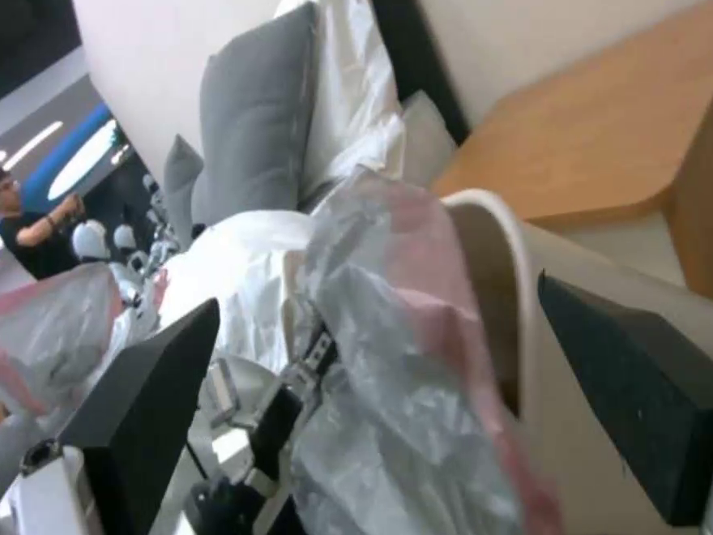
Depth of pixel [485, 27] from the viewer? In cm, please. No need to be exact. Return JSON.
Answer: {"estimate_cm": 73}
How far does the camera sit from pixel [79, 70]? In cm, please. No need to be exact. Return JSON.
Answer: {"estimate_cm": 442}
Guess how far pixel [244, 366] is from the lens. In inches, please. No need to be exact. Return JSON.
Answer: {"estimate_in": 22}
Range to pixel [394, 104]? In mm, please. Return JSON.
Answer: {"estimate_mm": 791}
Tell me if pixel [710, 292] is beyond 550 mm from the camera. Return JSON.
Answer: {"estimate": false}
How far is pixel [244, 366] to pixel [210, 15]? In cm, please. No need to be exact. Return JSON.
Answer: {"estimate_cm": 112}
